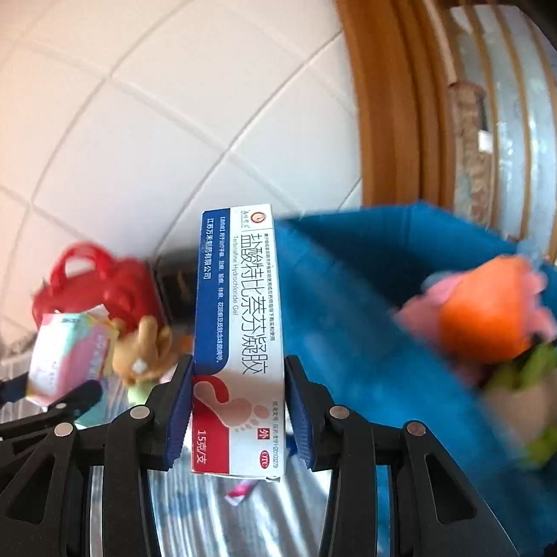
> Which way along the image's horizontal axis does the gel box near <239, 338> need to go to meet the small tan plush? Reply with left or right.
left
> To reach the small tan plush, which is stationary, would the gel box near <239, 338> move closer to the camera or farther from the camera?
farther
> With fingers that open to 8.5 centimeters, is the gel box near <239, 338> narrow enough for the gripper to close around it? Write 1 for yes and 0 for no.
1
